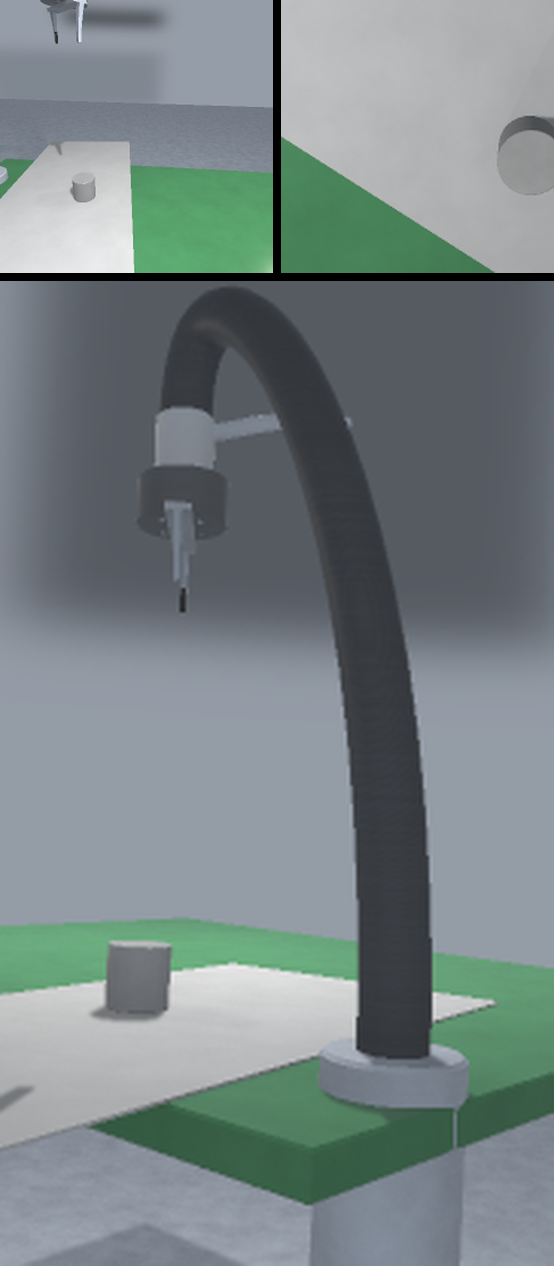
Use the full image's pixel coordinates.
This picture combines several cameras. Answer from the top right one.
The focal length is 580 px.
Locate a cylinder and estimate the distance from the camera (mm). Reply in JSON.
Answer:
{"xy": [531, 156], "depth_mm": 427}

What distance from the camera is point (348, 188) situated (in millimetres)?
515

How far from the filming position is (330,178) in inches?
20.30

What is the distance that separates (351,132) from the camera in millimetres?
500

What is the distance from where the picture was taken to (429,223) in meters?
0.509

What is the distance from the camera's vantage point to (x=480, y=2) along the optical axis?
0.456 meters

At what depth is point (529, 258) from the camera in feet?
1.650
